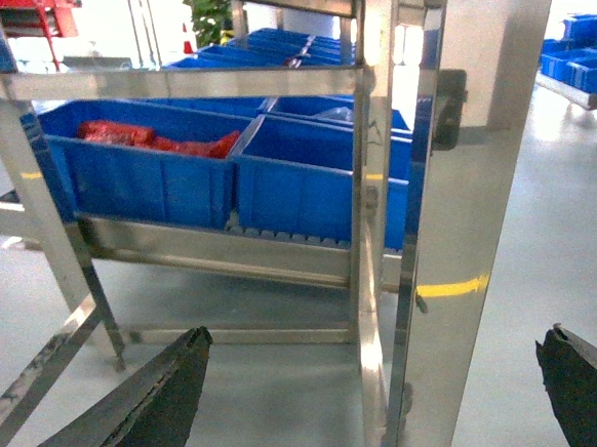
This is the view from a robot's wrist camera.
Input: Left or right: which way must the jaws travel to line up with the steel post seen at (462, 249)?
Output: Right
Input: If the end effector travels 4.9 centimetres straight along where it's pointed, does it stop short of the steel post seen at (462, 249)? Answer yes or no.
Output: Yes
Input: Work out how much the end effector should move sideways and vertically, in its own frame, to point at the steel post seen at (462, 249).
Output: 4.7 centimetres to the right; 2.4 centimetres down
